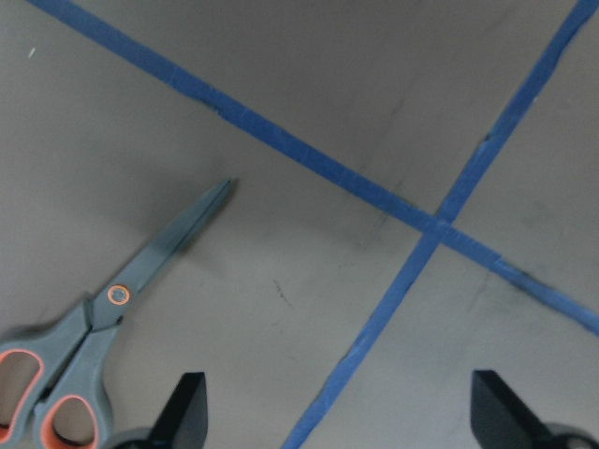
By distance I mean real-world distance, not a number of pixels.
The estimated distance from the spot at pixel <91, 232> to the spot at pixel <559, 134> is 0.238 m.
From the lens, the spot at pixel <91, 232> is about 0.219 m away.
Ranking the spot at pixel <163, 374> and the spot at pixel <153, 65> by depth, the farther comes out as the spot at pixel <163, 374>.
